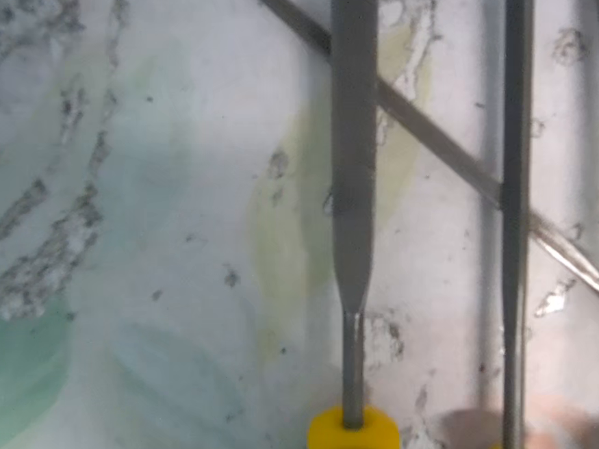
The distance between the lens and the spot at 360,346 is nine centimetres.
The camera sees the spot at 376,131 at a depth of eight centimetres.
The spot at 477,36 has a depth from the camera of eight centimetres.
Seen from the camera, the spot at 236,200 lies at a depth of nine centimetres.
